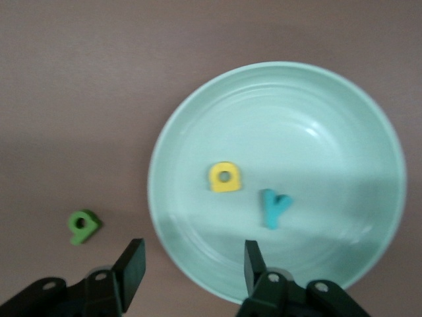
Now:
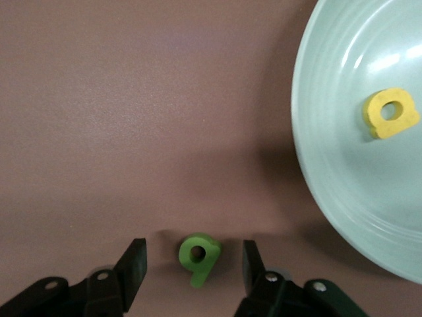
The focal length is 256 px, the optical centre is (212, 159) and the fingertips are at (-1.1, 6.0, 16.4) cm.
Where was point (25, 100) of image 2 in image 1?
out of view
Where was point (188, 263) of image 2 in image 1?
[72, 227]
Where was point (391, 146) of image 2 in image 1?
[220, 198]
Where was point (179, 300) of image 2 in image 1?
[60, 249]
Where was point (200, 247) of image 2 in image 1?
[83, 219]
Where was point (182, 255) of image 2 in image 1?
[70, 221]
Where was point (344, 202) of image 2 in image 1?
[179, 222]
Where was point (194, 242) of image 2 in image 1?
[81, 215]
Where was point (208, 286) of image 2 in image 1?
[82, 246]
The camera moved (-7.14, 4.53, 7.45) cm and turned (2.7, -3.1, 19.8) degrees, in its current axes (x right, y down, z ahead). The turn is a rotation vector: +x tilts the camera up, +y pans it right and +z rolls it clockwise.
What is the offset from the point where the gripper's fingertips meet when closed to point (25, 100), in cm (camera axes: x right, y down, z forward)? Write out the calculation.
Match in image 1: out of view, so can't triangulate
Depth ≈ 16.6 cm
Right of the camera ≈ -12.3 cm
Down from the camera ≈ -3.9 cm
From the fingertips = (right, down, depth) − fingertips = (-12.3, -3.9, 16.6) − (-1.1, 6.0, 16.4) = (-11.2, -9.9, 0.2) cm
Between the fingers? no
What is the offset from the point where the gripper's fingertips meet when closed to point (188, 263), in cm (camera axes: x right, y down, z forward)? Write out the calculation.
Match in image 1: (72, 227)
Lens distortion: small
With the camera's turn undone = (72, 227) rotated by (-2.7, 3.1, -19.8) degrees = (120, 279)
Parallax in x = 120 − 188 = -68 px
Pixels from centre = 120 − 212 = -92 px
Depth = (focal length × move right − pixels from centre × move ahead) ÷ parallax = (256 × (-7.14) − (-92) × 7.45) ÷ (-68) = (-1827.84 − (-685.4)) ÷ (-68) = -1142.44 ÷ (-68) = 16.8 cm
Right of the camera = (x − centre x) × depth ÷ focal length = (188 − 212) × 16.8 ÷ 256 = -1.6 cm
Down from the camera = (y − centre y) × depth ÷ focal length = (263 − 159) × 16.8 ÷ 256 = 6.8 cm
From the fingertips = (right, down, depth) − fingertips = (-1.6, 6.8, 16.8) − (-1.1, 6.0, 16.4) = (-0.5, 0.8, 0.4) cm
Between the fingers? yes
